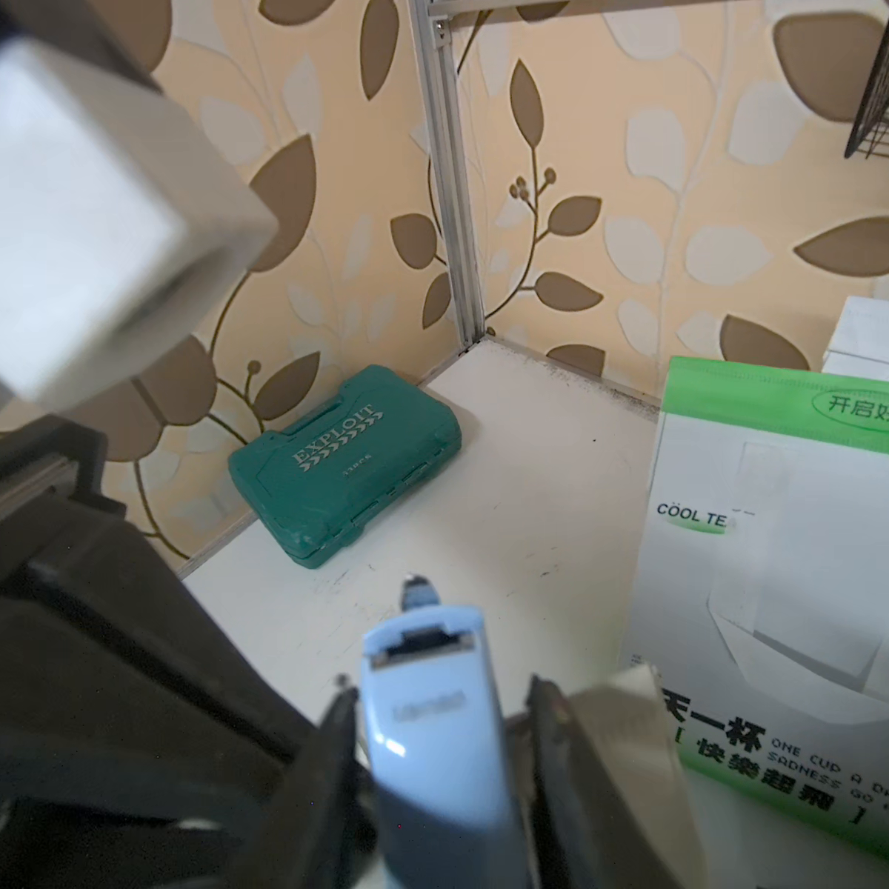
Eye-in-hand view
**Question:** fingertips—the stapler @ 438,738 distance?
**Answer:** Roughly 1.1 centimetres.

